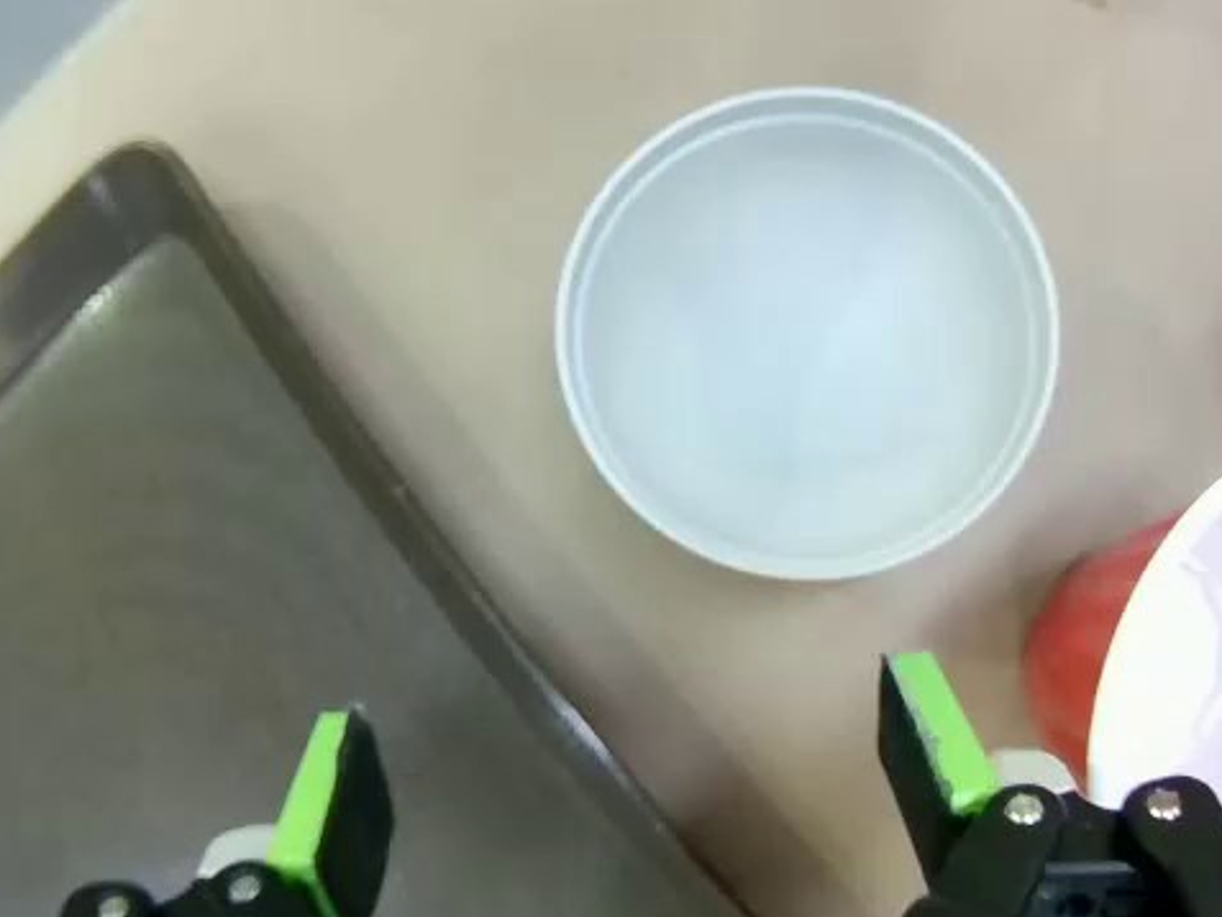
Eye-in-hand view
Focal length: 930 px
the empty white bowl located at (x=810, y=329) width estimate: 111 millimeters
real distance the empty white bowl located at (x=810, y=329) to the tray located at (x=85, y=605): 236 millimeters
